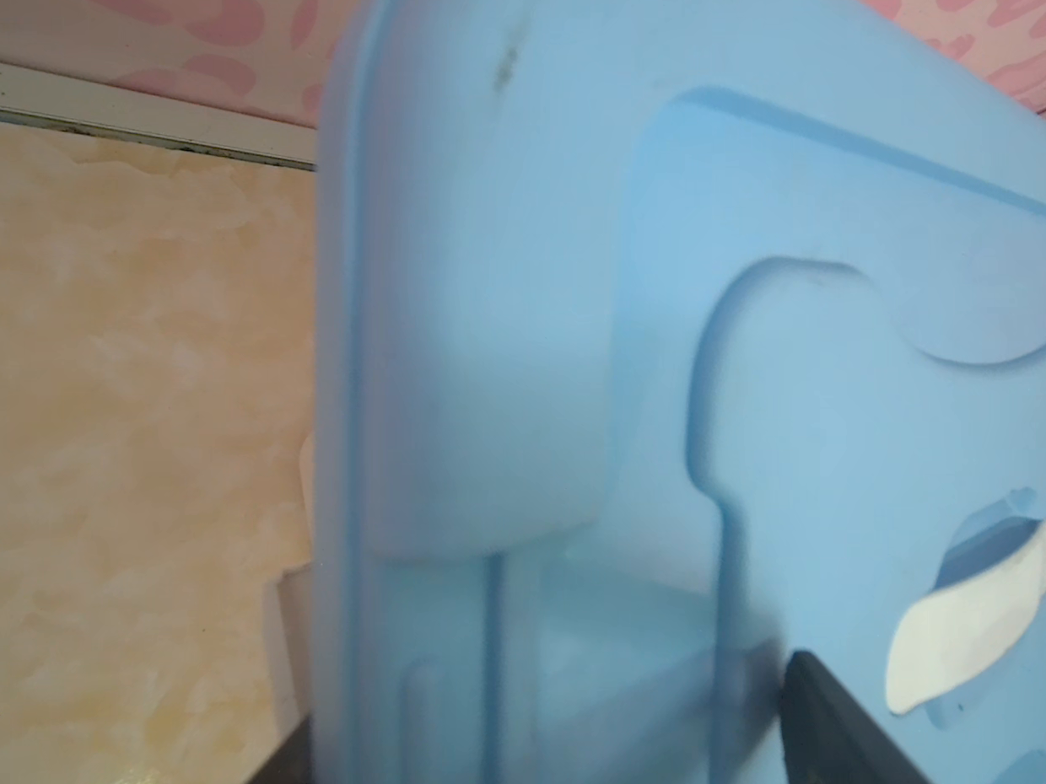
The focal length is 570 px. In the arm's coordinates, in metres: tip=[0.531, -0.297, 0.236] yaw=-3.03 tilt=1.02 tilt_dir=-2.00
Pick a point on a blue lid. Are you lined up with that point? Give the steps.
Blue lid: at (741, 300)
Going straight down, the gripper lands at: (577, 687)
Gap right in the picture ≈ -0.002 m
Gap up in the picture ≈ 0.051 m
Picture right, in the arm's axes = (cos(yaw), sin(yaw)) = (cos(-3.03), sin(-3.03)) = (-0.994, -0.111)
Picture up, in the arm's axes = (-sin(yaw), cos(yaw)) = (0.111, -0.994)
Move = gap right × picture right + gap up × picture up = -0.002 × (-0.994, -0.111) + 0.051 × (0.111, -0.994) = (0.008, -0.050) m
Target = tip + move = (0.531, -0.297) + (0.008, -0.050) = (0.539, -0.347) m
Length of the move = √(0.008² + (-0.050)²) = 0.051 m
Lined up (within 0.02 m)? 0.051 ≥ 0.02, so no
